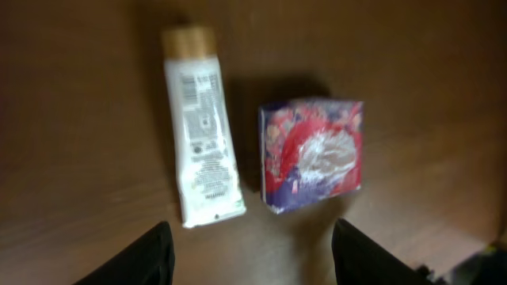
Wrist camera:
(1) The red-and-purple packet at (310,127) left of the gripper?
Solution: No.
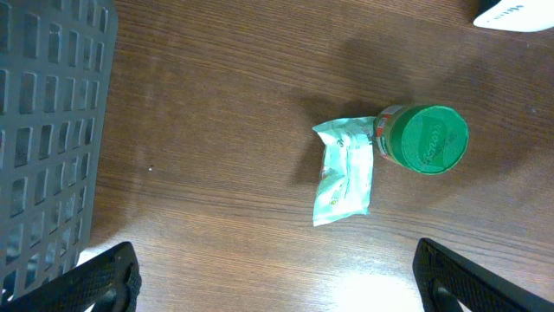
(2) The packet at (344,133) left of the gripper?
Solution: No.
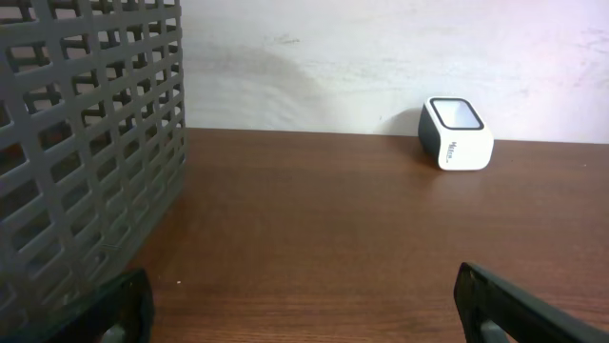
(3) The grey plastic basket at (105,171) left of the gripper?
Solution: Yes.
